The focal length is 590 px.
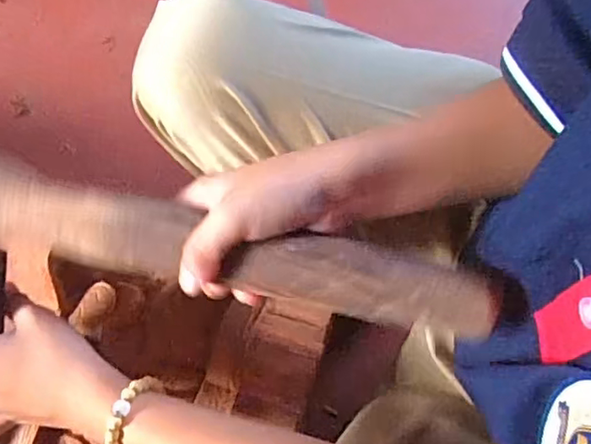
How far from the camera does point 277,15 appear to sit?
1.003 ft

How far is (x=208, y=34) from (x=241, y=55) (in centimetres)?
2.0

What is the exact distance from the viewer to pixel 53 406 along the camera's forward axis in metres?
0.294

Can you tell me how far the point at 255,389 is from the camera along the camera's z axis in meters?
0.352

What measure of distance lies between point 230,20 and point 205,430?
20.1cm

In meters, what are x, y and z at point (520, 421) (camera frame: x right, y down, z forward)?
(0.095, 0.084, 0.259)

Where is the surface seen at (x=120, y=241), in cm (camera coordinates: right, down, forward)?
(-8.9, 1.0, 29.1)

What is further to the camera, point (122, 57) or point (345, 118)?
point (122, 57)

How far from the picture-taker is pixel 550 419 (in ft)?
0.760

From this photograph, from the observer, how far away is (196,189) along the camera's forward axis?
1.019 ft

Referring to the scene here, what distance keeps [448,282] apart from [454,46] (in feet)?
1.918

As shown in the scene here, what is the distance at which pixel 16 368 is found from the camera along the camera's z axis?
0.295 m

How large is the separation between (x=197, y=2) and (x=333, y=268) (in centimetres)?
15.2

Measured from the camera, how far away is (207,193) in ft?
0.989

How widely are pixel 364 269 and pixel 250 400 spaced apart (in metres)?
0.124

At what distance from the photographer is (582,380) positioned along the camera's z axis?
22.1 centimetres

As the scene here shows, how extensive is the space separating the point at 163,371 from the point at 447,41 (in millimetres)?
598

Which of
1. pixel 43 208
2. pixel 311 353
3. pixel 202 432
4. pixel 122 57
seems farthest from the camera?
pixel 122 57

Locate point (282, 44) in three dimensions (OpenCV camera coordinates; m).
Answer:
(-0.007, -0.092, 0.303)

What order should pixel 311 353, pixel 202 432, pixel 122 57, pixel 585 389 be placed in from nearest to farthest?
pixel 585 389 < pixel 202 432 < pixel 311 353 < pixel 122 57

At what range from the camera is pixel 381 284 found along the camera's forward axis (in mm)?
278

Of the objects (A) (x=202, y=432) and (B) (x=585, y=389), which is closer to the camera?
(B) (x=585, y=389)

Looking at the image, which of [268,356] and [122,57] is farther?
[122,57]
